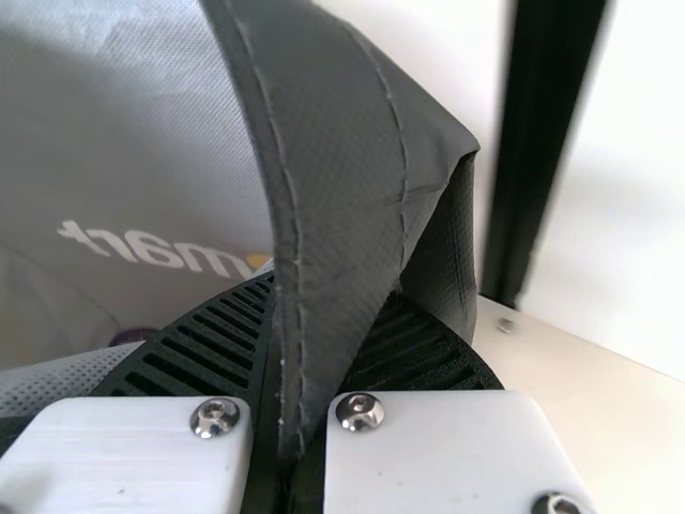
Operator: distance from camera to point [533, 71]?
Robot: Its depth is about 20.4 centimeters.
Operator: Tell me how much more distant point [568, 381] is than point [435, 43].
Robot: My estimate is 11.4 centimeters.
Operator: Is point [637, 466] nearer the camera than point [569, 157] is?
Robot: no
